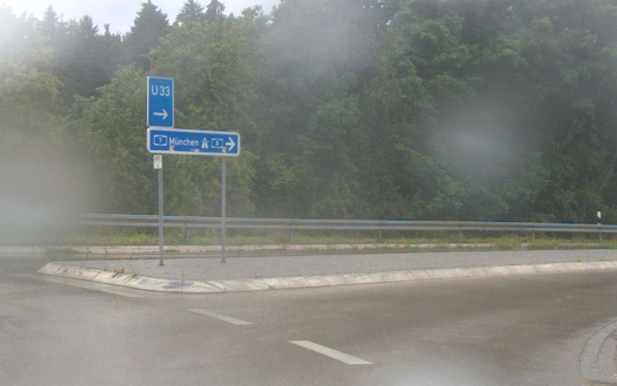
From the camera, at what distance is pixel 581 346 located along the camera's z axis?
10636 mm

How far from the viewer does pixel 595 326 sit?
12.4m

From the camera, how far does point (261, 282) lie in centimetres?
1548

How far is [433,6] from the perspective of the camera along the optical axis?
3996cm

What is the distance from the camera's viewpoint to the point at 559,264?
74.1 ft

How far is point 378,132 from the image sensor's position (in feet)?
124

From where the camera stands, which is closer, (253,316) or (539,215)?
(253,316)

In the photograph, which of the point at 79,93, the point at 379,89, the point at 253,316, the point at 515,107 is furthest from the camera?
the point at 515,107

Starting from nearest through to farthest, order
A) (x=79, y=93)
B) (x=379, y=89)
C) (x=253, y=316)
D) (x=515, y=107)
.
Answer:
1. (x=79, y=93)
2. (x=253, y=316)
3. (x=379, y=89)
4. (x=515, y=107)

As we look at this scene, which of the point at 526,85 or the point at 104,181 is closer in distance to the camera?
the point at 104,181

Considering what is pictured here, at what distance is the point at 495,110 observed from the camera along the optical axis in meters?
40.2

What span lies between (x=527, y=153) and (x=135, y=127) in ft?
84.8

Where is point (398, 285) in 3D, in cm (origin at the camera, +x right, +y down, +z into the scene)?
(163, 161, 1705)

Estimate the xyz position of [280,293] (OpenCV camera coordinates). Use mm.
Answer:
(-564, 1877, 18160)

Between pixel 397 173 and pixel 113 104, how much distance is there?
22.6 metres

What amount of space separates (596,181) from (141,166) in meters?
31.7

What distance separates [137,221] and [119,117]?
190 centimetres

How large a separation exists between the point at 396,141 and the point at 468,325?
82.9ft

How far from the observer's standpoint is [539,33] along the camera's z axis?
40315mm

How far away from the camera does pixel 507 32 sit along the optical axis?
43.5 metres

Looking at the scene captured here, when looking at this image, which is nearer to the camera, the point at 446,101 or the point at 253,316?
the point at 253,316

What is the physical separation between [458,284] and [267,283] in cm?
440

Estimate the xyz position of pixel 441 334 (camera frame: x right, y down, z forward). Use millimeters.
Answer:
(1568, 1597, 11141)
